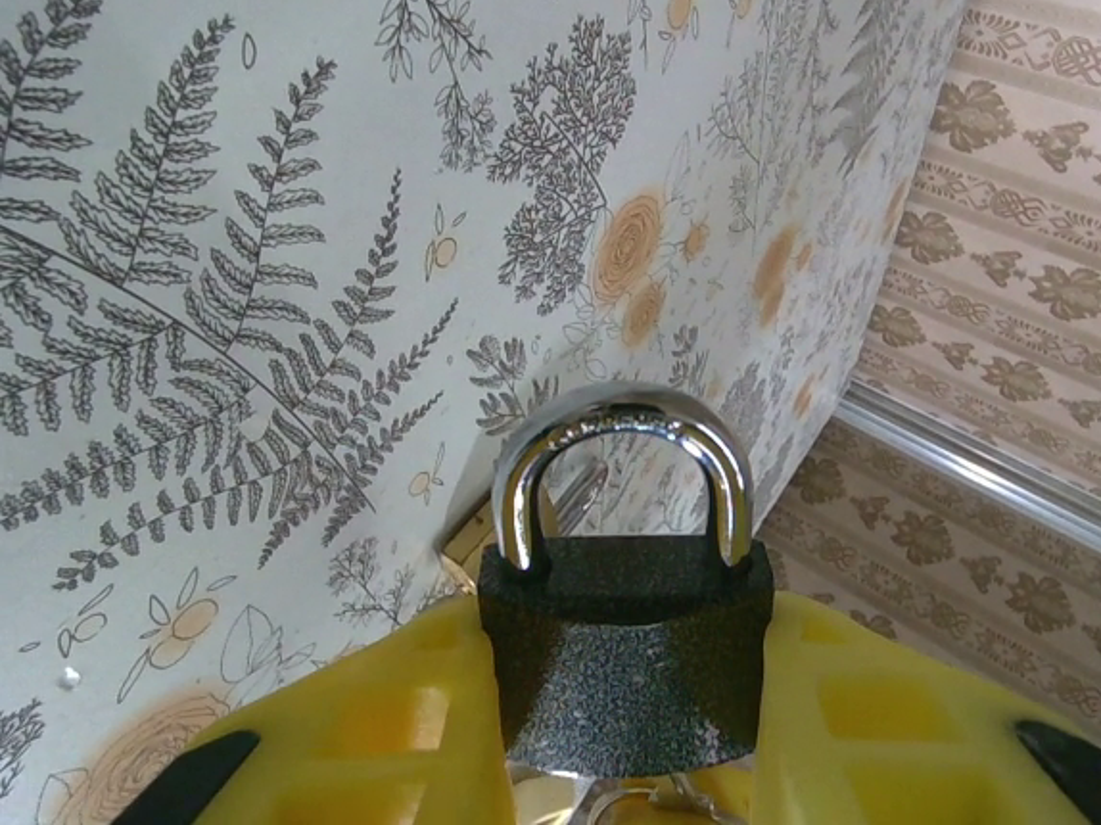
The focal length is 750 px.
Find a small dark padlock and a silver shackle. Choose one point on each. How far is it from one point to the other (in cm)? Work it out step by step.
Small dark padlock: pixel (624, 637), depth ≈ 8.1 cm
Silver shackle: pixel (599, 411), depth ≈ 7.9 cm
Difference across the image ≈ 2.5 cm
Depth difference = 8.1 − 7.9 = 0.2 cm
Distance = √(difference across the image² + depth difference²) = √(2.5² + 0.2²) = 2.5 cm
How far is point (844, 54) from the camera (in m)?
0.35
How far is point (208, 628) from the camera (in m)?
0.17
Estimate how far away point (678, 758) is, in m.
0.09
